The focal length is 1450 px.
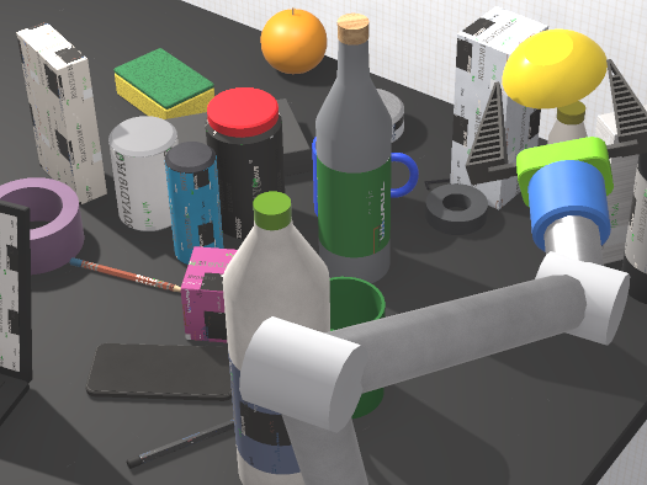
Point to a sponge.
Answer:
(163, 86)

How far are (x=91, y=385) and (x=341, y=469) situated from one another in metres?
0.445

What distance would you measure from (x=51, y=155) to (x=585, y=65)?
2.093ft

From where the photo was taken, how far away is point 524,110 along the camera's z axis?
1.577 metres

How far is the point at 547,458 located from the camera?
4.411 ft

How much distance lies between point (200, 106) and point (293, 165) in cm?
16.9

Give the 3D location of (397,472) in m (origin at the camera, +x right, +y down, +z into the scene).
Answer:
(0.068, 0.212, 1.335)

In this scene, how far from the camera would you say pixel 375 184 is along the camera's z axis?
1.456 m

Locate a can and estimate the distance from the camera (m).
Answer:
(142, 171), 1.554 m

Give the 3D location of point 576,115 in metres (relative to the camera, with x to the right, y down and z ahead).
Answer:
(0.268, -0.135, 1.539)

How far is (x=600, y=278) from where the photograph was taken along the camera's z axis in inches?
45.71

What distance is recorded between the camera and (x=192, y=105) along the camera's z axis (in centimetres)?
176.4

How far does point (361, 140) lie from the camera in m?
1.416

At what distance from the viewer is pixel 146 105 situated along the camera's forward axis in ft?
5.823

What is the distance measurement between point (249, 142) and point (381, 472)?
1.258 feet

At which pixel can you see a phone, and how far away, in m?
(160, 372), 1.429 m

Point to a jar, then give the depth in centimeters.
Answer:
[244,153], 151.6 centimeters

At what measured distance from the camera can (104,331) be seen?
148.8 centimetres
